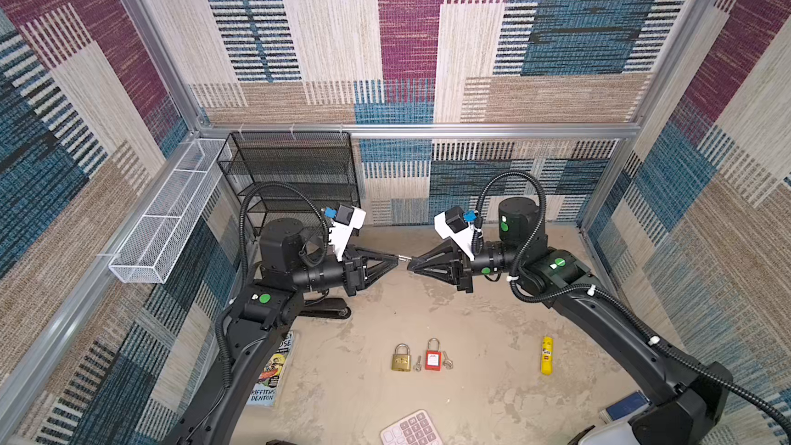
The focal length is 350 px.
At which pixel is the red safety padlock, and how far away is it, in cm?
(433, 355), 90.5 cm
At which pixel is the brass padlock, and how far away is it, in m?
(401, 362), 0.902 m
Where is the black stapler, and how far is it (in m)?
(344, 312), 1.001 m
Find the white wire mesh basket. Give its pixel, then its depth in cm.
(187, 190), 85.5 cm
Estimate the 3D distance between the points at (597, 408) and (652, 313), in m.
0.320
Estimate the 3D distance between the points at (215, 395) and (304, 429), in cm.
45.6
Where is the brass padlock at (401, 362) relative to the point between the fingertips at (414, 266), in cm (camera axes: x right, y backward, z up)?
-2.8, -26.8, -25.2
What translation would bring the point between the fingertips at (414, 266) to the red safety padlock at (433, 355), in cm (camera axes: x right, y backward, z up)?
5.6, -27.1, -23.6
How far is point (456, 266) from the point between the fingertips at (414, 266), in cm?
8.2
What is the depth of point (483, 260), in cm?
58.8
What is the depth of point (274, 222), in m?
0.533
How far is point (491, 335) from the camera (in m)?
0.975
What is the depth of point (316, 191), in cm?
115.8
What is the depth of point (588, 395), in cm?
86.3
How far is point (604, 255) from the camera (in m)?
1.177
